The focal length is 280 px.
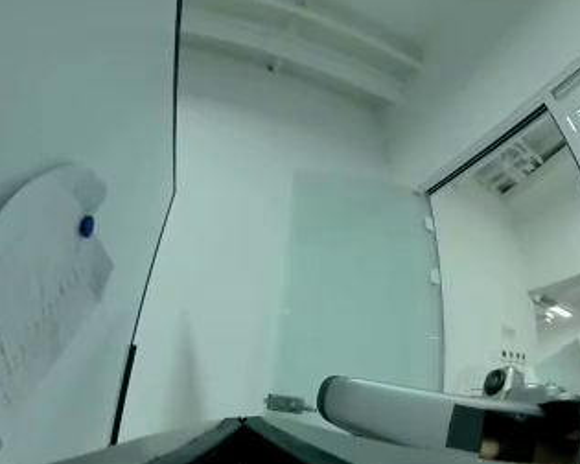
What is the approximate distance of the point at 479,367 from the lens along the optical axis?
1.885m

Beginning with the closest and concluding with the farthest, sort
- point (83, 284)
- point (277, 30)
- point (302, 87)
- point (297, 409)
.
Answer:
1. point (83, 284)
2. point (297, 409)
3. point (277, 30)
4. point (302, 87)

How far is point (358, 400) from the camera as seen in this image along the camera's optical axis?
11.9 cm

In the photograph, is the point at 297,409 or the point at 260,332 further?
the point at 260,332

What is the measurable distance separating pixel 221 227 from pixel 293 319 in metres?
0.637

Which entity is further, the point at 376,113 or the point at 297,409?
the point at 376,113

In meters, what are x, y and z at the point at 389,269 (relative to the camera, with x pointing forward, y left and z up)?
(1.555, -0.563, -0.200)

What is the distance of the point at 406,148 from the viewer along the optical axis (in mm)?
2110

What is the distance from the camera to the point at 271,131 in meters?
2.013

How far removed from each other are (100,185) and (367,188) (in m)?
1.684

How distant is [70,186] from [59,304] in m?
0.144

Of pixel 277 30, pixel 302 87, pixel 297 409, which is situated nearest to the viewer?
pixel 297 409

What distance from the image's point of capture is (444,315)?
58.23 inches

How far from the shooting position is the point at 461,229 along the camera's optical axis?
247.8cm

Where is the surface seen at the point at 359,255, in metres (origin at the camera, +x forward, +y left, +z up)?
(1.577, -0.395, -0.123)

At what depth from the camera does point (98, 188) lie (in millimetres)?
290

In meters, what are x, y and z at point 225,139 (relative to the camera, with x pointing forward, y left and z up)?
(1.830, 0.415, 0.635)

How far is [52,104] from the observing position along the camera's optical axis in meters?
0.187

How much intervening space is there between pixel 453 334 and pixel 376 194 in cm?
120.2

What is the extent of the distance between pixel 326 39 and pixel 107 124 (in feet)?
7.767

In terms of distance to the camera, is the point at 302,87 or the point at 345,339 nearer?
the point at 345,339

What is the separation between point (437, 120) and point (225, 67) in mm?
1680

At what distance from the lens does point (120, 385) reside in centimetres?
63.1
